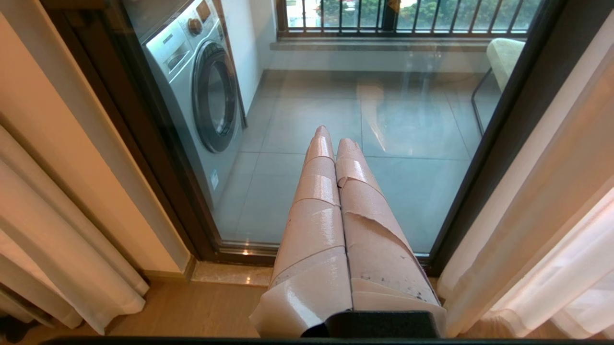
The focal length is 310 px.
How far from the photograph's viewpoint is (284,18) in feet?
2.073

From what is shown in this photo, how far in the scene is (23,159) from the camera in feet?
2.548

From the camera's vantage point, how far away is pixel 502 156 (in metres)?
0.771

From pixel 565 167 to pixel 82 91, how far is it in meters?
1.044

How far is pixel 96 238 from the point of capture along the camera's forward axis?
104.0 centimetres

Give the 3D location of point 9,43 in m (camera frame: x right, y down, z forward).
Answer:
(-0.582, -0.269, 0.595)

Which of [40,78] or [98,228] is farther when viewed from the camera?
[98,228]

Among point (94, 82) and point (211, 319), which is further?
point (211, 319)

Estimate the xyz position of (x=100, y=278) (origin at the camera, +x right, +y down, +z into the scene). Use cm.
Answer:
(-71.7, 34.0, 106.1)

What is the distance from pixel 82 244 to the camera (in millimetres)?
978

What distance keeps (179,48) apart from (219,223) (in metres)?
0.692

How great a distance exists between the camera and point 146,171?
945 millimetres

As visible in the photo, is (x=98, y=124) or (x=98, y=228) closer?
(x=98, y=124)

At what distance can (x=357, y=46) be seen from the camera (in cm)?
64.6

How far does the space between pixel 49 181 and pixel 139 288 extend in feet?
1.965

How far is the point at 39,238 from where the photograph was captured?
865mm

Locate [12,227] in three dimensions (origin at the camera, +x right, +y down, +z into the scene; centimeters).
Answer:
(-79.0, 12.6, 81.9)

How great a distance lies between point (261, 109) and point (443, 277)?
3.106 ft

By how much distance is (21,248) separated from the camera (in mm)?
842

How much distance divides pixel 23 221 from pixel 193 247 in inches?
22.84

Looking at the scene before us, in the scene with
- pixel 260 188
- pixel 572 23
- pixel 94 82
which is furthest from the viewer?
pixel 260 188

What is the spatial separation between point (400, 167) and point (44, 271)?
43.01 inches

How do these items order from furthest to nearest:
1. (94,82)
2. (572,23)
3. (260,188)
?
(260,188)
(94,82)
(572,23)
